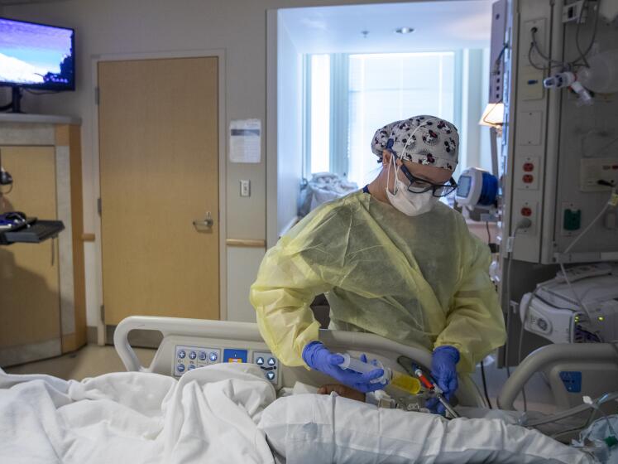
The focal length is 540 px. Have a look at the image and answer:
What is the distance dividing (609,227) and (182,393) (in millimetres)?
2155

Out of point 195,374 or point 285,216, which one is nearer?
point 195,374

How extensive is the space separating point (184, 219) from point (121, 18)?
4.36ft

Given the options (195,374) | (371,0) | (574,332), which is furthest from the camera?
(371,0)

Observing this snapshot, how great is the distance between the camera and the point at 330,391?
1.32m

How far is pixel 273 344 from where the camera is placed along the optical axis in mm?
1316

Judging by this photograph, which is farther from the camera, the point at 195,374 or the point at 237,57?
the point at 237,57

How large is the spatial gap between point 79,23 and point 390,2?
198 centimetres

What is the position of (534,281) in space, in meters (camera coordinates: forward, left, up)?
(2.73, -1.15, -0.25)

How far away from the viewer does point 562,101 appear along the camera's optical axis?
2408 millimetres

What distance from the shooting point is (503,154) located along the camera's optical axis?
2666 millimetres

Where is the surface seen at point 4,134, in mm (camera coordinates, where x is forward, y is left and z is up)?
(3273, 1827, 584)

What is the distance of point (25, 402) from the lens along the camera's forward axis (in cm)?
125

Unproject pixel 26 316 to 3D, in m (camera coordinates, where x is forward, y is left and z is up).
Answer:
(3.40, 1.76, -0.52)

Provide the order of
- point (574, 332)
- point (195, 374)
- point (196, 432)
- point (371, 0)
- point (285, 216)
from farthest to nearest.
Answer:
point (285, 216) > point (371, 0) > point (574, 332) > point (195, 374) > point (196, 432)

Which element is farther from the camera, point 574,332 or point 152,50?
point 152,50

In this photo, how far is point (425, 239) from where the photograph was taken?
1453 mm

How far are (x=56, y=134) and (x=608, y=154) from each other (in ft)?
10.2

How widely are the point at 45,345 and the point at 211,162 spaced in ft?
5.14

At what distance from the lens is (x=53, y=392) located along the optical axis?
51.7 inches

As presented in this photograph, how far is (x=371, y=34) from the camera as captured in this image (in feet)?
13.1

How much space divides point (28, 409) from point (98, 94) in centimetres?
272

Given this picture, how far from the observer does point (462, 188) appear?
9.00ft
